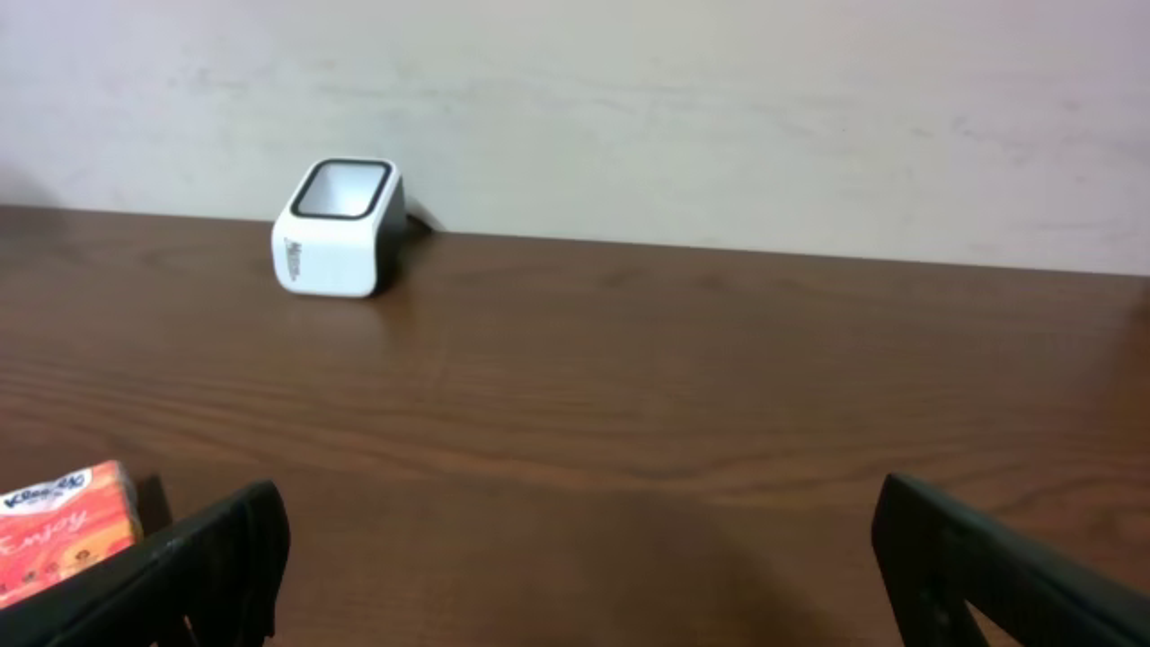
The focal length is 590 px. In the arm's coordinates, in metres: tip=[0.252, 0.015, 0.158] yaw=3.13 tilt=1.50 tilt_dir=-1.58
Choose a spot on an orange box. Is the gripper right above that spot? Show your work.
Orange box: pixel (69, 523)
Spot straight below the gripper: below the picture
Offset right in the picture ≈ -0.219 m
Offset up in the picture ≈ 0.110 m
Picture right, in the arm's axes = (cos(yaw), sin(yaw)) = (cos(3.13), sin(3.13)) = (-1.000, 0.012)
Picture up, in the arm's axes = (-sin(yaw), cos(yaw)) = (-0.012, -1.000)
Move = offset right · picture right + offset up · picture up = -0.219 · (-1.000, 0.012) + 0.110 · (-0.012, -1.000) = (0.218, -0.113) m
Goal = tip + move = (0.252, 0.015) + (0.218, -0.113) = (0.470, -0.098) m
Distance to move = √(0.218² + (-0.113)²) = 0.246 m
Lined up (within 0.02 m)? 0.246 ≥ 0.02, so no
